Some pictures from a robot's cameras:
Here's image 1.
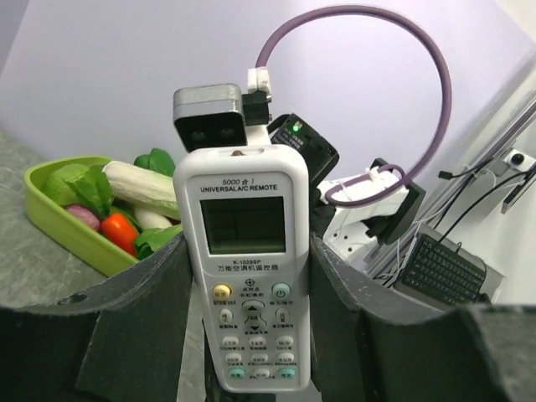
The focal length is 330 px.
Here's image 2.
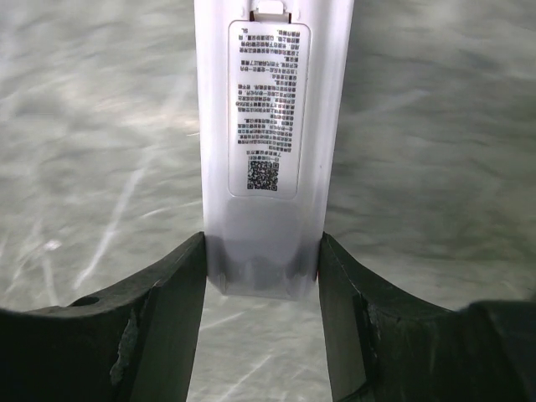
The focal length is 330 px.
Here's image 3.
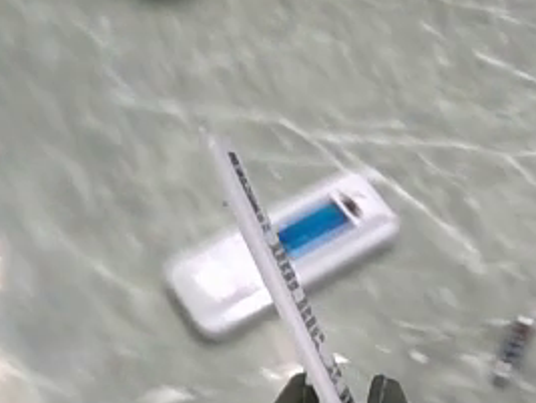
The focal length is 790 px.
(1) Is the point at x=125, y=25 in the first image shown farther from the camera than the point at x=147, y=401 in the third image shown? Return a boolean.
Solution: True
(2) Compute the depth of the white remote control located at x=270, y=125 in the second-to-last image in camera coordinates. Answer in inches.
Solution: 4.4
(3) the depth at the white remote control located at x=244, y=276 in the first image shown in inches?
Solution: 5.2
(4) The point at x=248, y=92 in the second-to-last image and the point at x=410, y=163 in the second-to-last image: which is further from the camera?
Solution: point at x=410, y=163 in the second-to-last image
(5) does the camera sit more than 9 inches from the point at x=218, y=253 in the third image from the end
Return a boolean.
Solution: False
